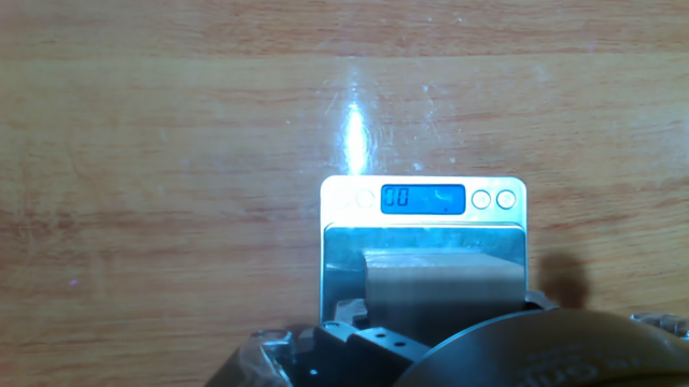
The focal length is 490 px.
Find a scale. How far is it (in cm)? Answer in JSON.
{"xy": [453, 218], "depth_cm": 24.9}
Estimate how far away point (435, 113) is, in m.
0.262
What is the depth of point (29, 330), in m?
0.258
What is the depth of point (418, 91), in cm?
26.3
